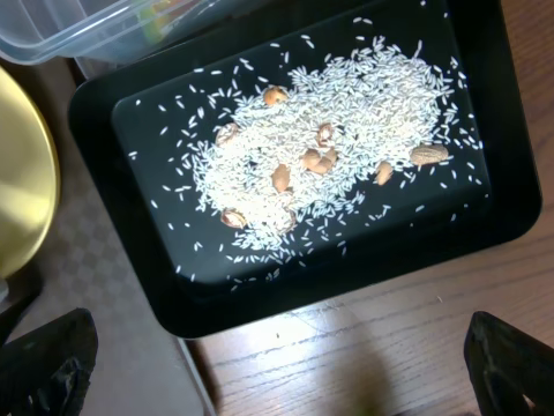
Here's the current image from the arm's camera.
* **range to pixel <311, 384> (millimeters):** 322
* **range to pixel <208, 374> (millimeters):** 322
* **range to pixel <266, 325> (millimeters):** 310
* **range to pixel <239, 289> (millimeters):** 300
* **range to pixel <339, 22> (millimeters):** 256
